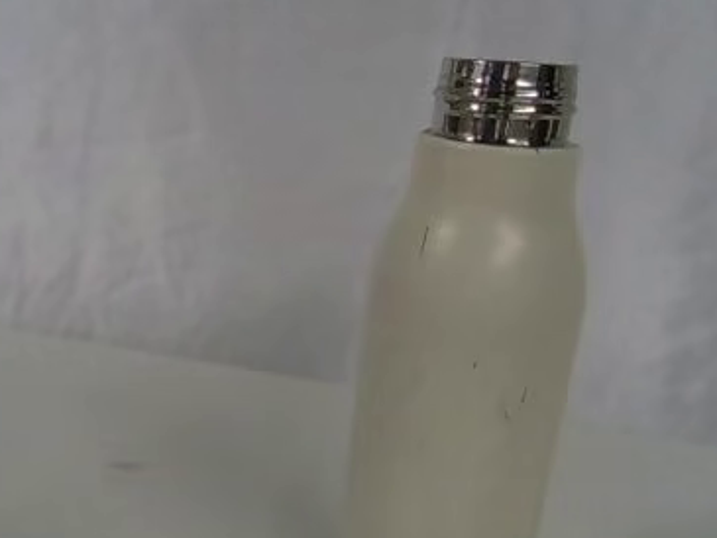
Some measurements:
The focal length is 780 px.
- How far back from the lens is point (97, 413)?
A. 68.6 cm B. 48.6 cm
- B. 48.6 cm
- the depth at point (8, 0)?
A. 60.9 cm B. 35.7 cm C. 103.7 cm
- A. 60.9 cm
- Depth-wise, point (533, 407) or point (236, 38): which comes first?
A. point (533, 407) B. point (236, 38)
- A. point (533, 407)
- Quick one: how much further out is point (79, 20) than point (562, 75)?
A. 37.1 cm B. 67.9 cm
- A. 37.1 cm
